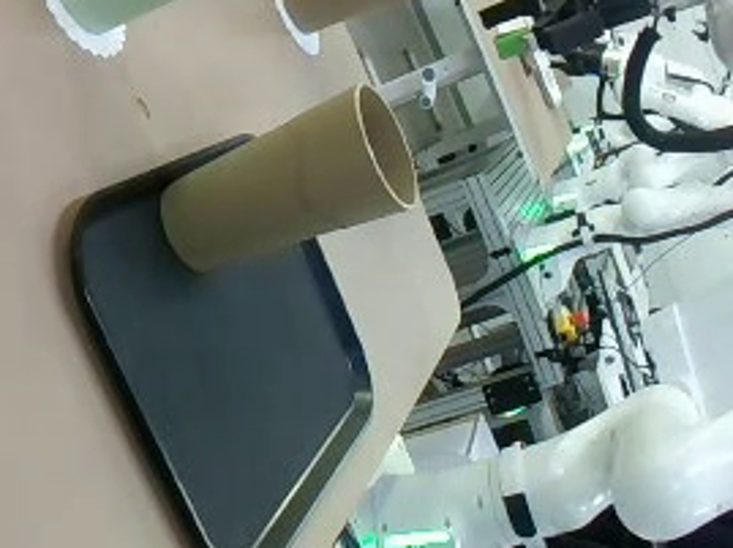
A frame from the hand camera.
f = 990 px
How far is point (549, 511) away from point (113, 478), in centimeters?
Looks like 68.3 centimeters.
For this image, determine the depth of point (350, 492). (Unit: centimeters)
Estimated at 78.0 centimeters.
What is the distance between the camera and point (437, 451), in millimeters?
Approximately 2480 millimeters.
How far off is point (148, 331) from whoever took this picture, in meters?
0.599 meters, roughly.
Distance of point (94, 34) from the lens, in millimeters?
About 651 millimeters.
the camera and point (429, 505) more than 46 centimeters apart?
Yes
